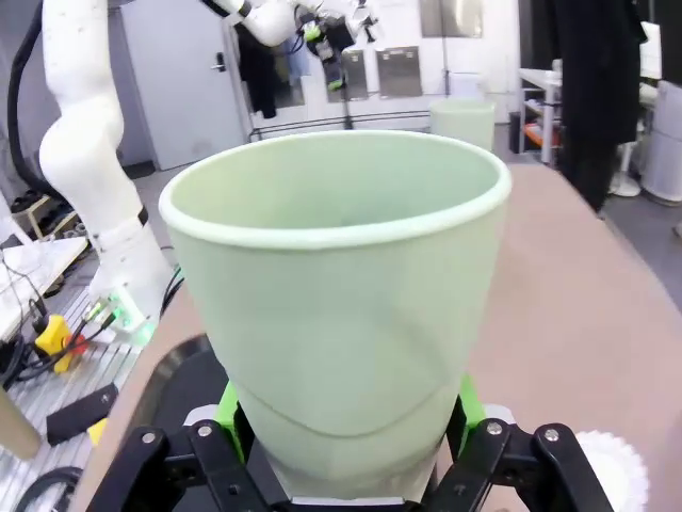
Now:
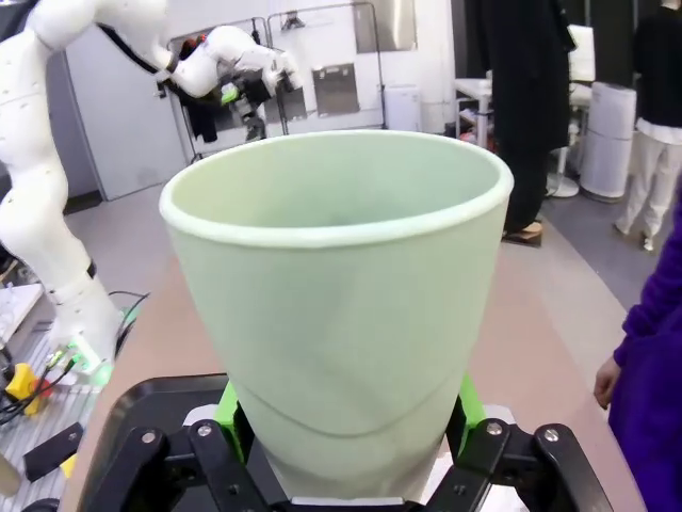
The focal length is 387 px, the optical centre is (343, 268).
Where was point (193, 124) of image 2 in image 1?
[252, 99]
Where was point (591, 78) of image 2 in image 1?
[658, 76]
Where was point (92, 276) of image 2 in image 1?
[142, 223]
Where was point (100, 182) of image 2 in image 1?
[154, 152]
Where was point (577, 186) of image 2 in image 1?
[638, 186]
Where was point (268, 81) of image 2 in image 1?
[351, 27]
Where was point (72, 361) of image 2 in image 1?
[113, 315]
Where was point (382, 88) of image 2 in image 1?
[446, 73]
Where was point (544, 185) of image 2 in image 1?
[608, 181]
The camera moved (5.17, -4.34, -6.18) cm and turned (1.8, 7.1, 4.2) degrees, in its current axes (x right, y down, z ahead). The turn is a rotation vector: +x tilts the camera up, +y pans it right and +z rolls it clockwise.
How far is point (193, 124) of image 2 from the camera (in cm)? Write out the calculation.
In image 1: (252, 99)
Lens distortion: too large to triangulate
Depth by eye ≈ 354.7 cm
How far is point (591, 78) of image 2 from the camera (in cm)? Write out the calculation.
In image 1: (658, 76)
Lens distortion: too large to triangulate
Depth by eye ≈ 216.1 cm
